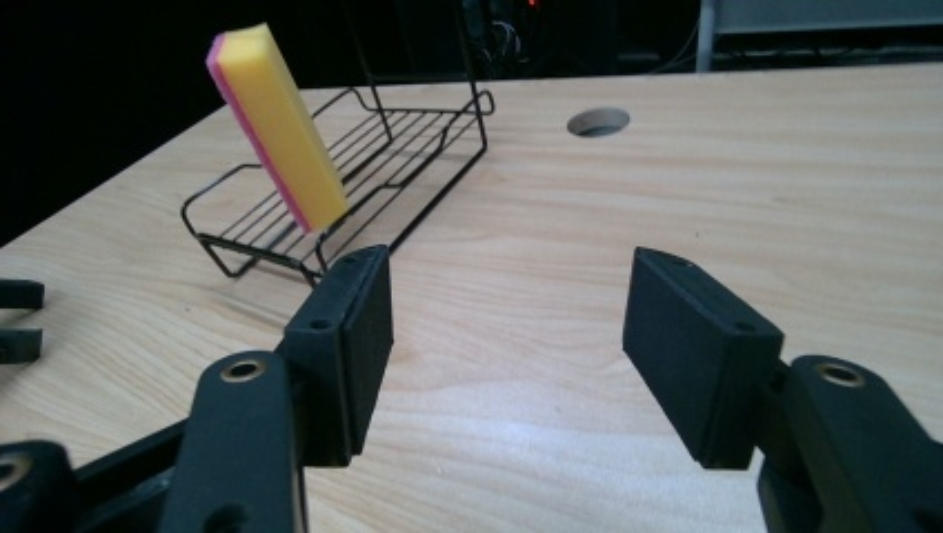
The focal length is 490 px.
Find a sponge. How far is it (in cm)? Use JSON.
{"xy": [247, 65], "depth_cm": 23.7}
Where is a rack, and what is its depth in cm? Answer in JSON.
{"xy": [403, 149], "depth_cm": 44.1}
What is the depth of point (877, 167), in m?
0.277
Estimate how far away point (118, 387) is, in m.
0.296
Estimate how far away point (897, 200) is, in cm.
25.5
